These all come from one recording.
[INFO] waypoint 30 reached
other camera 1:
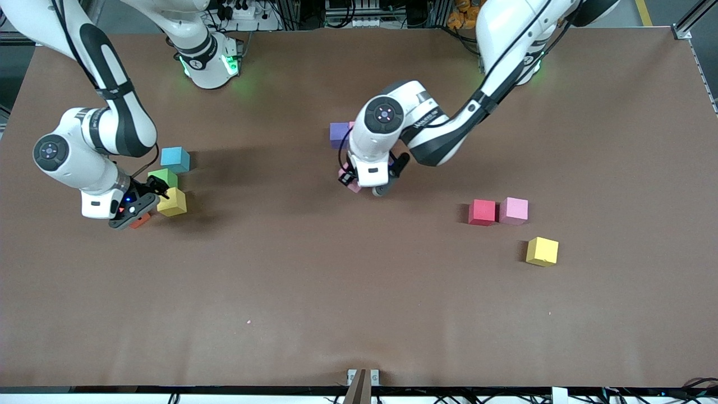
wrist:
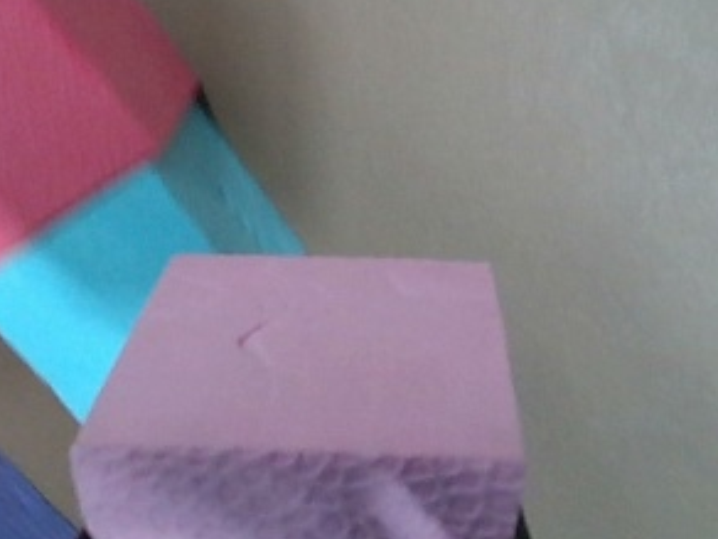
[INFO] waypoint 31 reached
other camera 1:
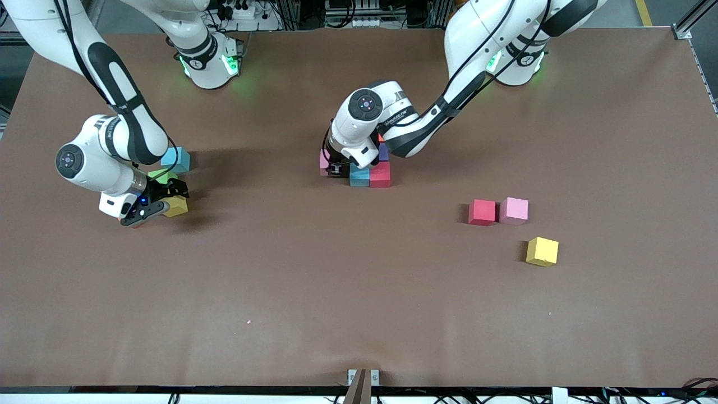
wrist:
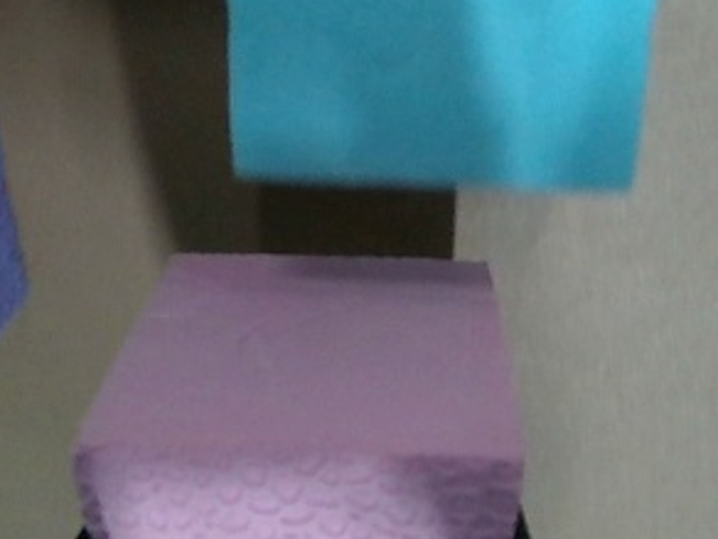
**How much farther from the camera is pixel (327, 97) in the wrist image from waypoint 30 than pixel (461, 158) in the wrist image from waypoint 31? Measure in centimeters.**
13.4 centimetres

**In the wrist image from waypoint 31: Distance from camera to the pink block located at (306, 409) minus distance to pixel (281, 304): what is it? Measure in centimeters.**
-2.5 centimetres

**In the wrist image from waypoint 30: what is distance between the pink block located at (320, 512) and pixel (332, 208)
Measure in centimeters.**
16.9 centimetres

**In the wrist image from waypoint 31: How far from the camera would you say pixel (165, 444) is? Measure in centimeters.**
12.7 centimetres

